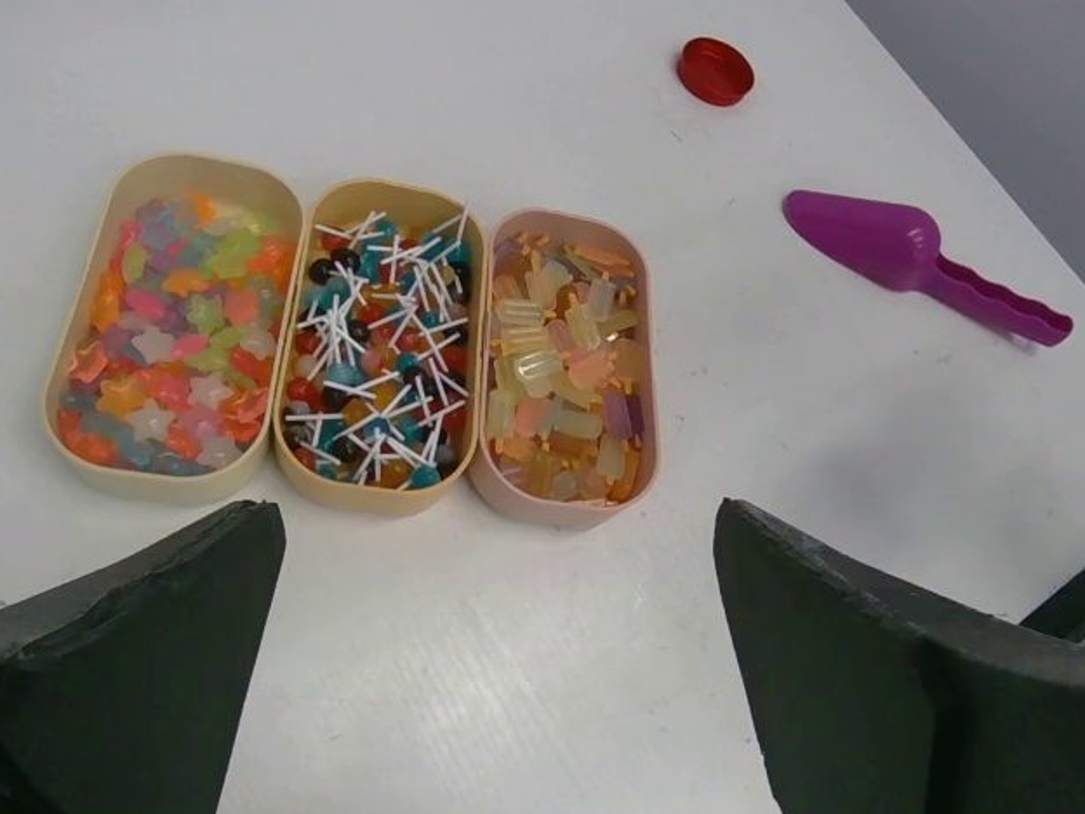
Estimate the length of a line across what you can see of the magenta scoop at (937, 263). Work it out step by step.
Real size ≈ 23.9 cm
Edge pixels: (786, 196), (1071, 323)
Apparent size = √((1071 − 786)² + (323 − 196)²) = 312 px
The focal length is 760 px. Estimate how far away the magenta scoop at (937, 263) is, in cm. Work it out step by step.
Depth = focal length × real size / apparent size = 760 × 23.9 / 312 = 58.2 cm
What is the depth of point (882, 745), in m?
0.083
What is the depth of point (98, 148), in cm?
44.8
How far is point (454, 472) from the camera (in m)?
0.402
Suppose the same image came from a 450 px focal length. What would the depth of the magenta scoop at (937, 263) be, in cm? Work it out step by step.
Depth = focal length × real size / apparent size = 450 × 23.9 / 312 = 34.5 cm
